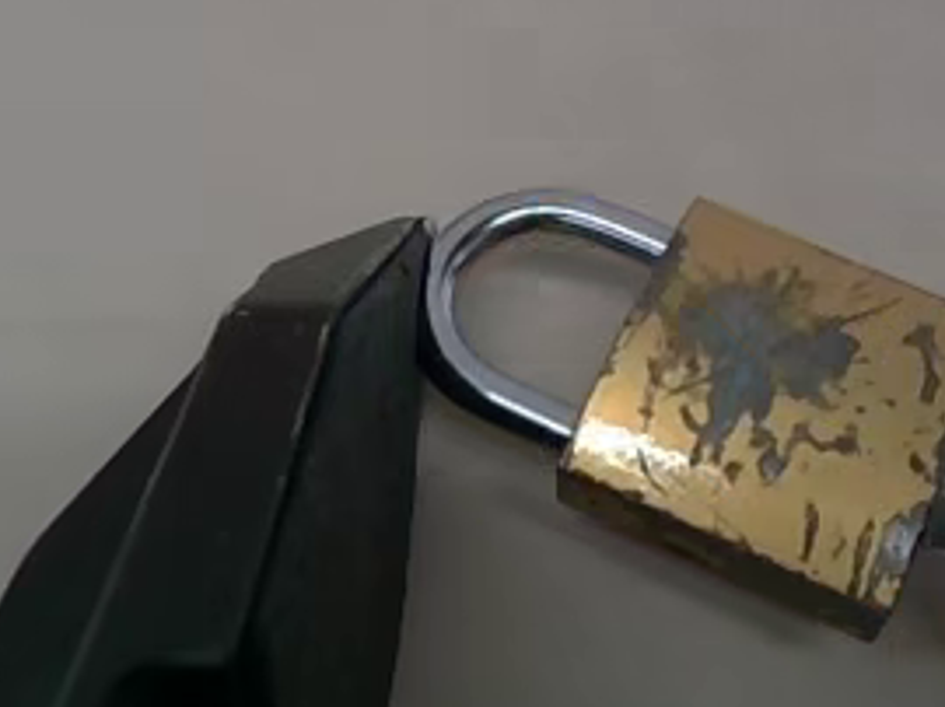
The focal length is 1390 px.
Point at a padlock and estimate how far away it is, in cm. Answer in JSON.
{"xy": [771, 421], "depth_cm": 9.5}
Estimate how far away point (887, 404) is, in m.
0.097
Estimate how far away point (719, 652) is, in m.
0.101
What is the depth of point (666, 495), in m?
0.092
